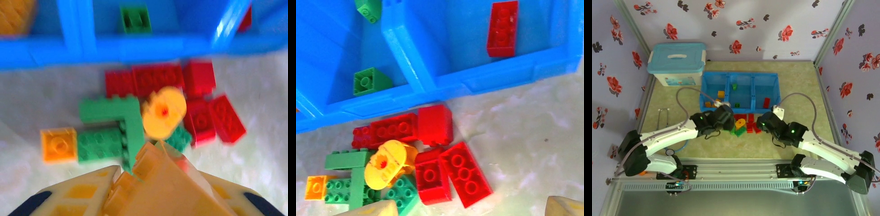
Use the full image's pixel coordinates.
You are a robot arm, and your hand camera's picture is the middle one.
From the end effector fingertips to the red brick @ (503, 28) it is 22.4cm.
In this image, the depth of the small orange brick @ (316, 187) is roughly 28.0cm.
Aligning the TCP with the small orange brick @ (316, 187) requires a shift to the left.
